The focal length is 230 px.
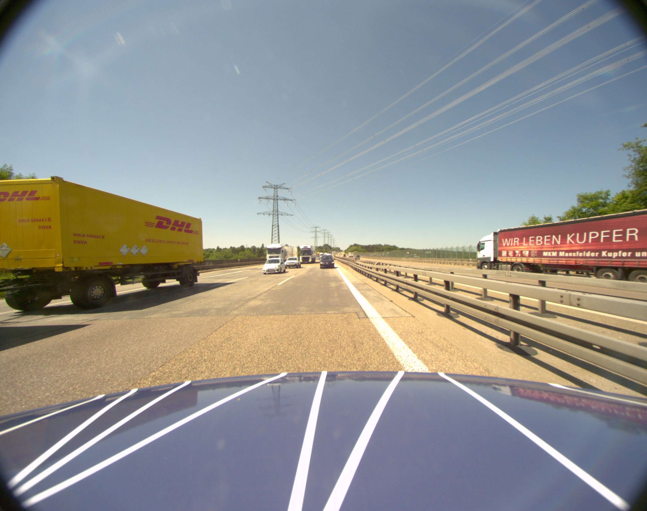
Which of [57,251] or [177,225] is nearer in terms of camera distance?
[57,251]

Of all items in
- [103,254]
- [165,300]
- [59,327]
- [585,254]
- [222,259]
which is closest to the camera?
[59,327]

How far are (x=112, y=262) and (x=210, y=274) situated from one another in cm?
1645

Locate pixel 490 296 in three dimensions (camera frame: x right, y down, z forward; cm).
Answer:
(287, 66, 393)

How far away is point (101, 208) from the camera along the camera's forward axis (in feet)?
25.6

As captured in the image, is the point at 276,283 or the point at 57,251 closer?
the point at 57,251

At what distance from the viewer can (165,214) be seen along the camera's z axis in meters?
10.8

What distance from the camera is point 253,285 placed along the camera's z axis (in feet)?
44.4

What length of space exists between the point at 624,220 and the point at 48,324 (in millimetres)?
24257

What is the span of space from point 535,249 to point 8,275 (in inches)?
1059

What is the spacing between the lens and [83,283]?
7360mm

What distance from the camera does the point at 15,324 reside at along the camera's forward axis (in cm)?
633

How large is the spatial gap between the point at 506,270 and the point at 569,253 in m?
5.52

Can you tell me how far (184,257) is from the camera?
480 inches

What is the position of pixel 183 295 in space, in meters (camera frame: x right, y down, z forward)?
(-6.57, 1.75, 10.56)

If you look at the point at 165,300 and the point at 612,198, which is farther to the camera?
the point at 612,198

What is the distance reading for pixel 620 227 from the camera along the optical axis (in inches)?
473

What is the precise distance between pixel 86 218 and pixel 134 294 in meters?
5.39

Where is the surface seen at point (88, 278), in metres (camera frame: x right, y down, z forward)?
(-8.18, 0.72, 7.87)

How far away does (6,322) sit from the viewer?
6.64 m

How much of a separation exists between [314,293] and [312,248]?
133ft

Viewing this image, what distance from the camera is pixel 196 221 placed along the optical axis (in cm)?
1336

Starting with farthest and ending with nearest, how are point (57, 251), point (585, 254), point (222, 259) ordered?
point (222, 259) > point (585, 254) > point (57, 251)
